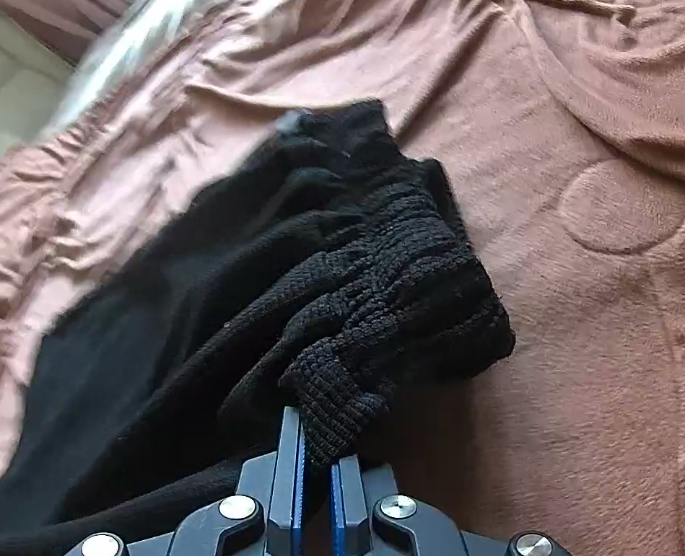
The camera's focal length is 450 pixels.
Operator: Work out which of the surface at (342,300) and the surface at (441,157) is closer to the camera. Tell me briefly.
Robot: The surface at (342,300), it seems.
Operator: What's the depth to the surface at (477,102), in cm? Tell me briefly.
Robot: Around 23.2 centimetres.
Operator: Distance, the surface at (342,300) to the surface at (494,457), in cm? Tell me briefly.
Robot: Estimated: 8.2 centimetres.
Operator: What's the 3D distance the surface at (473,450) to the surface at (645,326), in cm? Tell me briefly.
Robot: Best guess: 8.1 centimetres.
